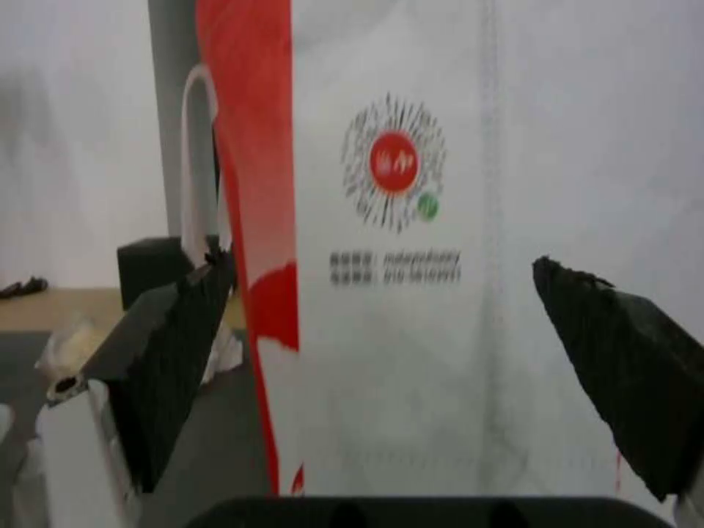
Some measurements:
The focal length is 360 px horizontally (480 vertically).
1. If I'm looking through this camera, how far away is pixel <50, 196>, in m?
Approx. 0.860 metres.
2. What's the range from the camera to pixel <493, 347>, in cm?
Approx. 16.0 centimetres.
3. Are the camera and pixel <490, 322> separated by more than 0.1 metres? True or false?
True.
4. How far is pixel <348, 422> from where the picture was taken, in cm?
Approx. 16.8 centimetres.
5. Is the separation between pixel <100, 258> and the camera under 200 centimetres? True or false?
True.
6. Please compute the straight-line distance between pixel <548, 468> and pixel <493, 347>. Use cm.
Approx. 4.8 centimetres.
